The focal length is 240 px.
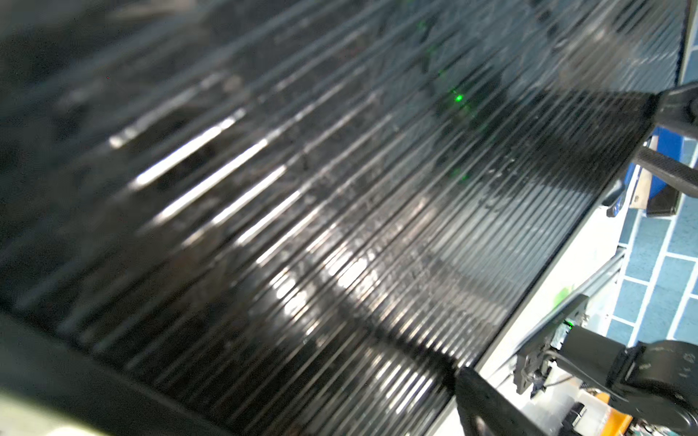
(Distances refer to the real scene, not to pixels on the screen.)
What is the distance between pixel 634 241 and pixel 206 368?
725mm

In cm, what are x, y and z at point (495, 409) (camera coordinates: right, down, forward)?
(4.5, 5.1, 7.2)

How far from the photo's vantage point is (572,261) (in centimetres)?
32.9

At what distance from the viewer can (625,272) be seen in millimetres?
505

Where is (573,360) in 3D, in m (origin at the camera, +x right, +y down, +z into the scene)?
(0.303, 0.169, 0.322)

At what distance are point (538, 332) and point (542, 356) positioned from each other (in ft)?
0.10

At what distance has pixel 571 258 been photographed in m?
0.32

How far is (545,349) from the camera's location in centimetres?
32.6

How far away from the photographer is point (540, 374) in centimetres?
32.4

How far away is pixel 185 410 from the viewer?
0.07 meters

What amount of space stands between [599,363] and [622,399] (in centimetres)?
3.6

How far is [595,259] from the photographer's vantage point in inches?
15.47

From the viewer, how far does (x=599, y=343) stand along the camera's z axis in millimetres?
317

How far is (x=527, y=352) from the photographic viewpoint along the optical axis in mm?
300

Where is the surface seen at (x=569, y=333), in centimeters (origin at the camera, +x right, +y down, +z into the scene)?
(31.3, 14.2, 33.7)
